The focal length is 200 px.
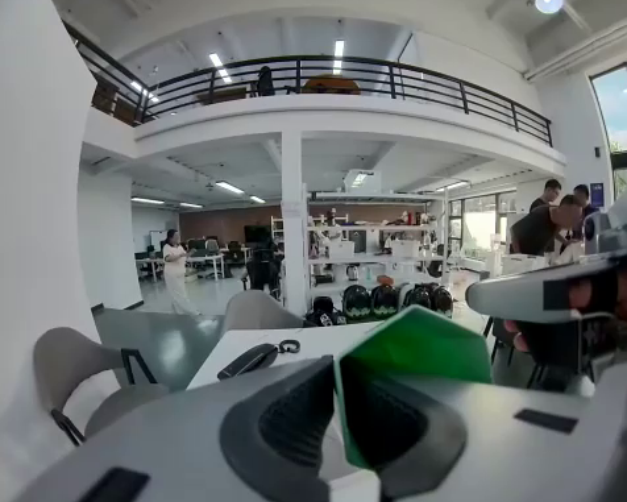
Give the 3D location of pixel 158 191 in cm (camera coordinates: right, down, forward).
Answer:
(-448.5, -172.5, 492.1)

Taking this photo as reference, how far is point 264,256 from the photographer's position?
296.9 centimetres

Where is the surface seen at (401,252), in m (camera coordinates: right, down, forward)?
(1.170, 0.013, 2.495)

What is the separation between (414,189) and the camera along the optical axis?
531.0cm

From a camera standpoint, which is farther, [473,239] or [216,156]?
[473,239]

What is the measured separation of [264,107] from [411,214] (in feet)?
7.713

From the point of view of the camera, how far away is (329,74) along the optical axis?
7.987 feet

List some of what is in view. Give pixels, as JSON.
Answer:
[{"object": "cup", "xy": [418, 348]}]

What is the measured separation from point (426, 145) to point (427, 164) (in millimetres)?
1588

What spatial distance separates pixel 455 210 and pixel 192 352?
788.2 cm

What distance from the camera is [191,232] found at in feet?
20.426

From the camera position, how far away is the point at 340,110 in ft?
7.143

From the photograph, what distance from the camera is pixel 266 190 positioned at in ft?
18.715

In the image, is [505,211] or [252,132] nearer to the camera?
[252,132]

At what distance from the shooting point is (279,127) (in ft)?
7.403

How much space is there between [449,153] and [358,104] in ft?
7.069

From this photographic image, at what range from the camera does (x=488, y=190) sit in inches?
165.90

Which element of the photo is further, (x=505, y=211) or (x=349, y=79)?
(x=505, y=211)
